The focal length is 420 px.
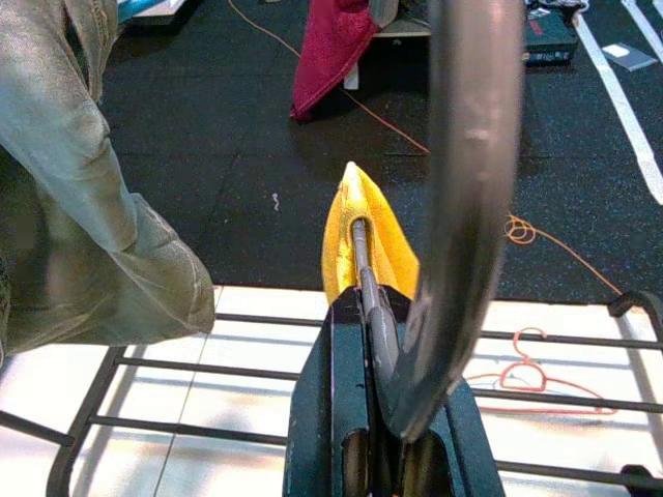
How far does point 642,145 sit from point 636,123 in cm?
10.1

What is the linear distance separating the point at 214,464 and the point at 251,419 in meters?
0.10

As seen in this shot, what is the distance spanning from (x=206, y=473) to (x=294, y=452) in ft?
2.71

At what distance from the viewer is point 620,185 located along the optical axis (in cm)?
103.3

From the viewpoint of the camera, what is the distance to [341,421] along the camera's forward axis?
6.4 cm

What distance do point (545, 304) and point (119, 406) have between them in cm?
89.2

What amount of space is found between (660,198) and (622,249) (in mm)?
202

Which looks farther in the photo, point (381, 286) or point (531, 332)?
point (531, 332)

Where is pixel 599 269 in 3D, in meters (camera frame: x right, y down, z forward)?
(0.576, 0.059, 0.895)

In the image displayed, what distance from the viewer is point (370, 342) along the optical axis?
0.08m

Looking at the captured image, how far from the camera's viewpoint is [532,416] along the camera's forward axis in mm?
757

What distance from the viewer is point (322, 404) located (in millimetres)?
67

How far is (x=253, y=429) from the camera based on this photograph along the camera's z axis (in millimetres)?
792

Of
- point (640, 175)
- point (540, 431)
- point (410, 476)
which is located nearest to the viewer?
point (410, 476)

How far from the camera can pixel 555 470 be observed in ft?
2.11

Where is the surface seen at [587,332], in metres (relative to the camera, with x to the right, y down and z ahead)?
(0.511, 0.180, 0.830)

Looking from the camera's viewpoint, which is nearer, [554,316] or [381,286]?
[381,286]

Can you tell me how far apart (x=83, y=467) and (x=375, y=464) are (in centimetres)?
94.4

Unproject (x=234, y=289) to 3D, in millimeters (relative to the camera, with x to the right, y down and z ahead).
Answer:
(-223, 109, 976)

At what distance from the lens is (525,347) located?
82.3cm

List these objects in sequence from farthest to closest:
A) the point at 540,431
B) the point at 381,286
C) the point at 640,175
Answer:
1. the point at 640,175
2. the point at 540,431
3. the point at 381,286

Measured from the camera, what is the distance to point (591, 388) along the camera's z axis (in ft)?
2.52

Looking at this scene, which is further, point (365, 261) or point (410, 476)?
point (365, 261)
